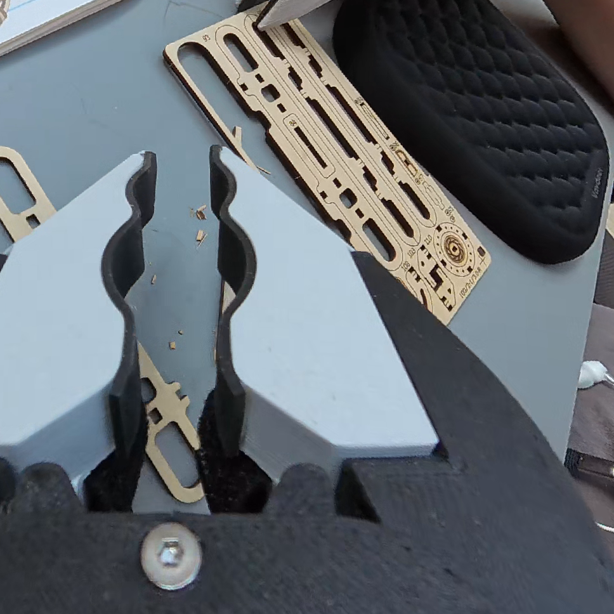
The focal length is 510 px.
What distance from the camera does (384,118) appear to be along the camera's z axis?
0.26m

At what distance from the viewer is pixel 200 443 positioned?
0.18m

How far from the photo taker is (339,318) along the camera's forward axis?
0.284 feet

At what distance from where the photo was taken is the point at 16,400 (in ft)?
0.22

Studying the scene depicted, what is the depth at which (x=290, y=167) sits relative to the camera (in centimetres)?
21.8

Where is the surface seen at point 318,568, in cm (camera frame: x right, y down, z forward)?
(0.0, 2.4, 5.7)

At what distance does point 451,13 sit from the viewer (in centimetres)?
27.7

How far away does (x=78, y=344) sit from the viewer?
2.91 inches

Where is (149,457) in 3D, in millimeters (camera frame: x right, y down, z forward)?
(-50, 45, 164)

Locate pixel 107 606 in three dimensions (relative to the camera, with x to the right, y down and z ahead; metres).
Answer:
(-0.019, 0.027, 0.050)

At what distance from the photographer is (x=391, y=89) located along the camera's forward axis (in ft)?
0.80

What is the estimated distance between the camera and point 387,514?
0.07 metres
